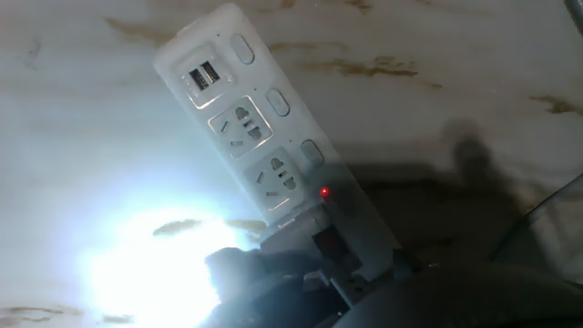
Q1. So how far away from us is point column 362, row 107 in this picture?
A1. ~31.5 centimeters.

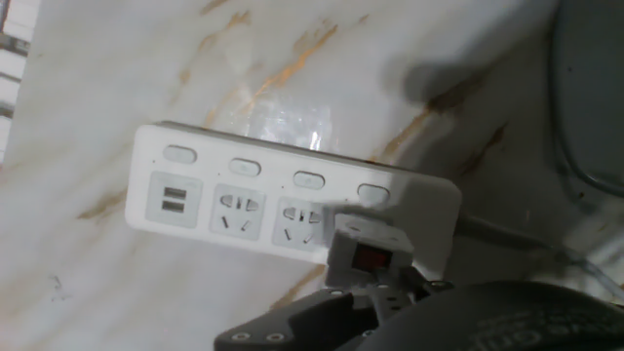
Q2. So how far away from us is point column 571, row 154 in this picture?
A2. ~30.7 centimeters.

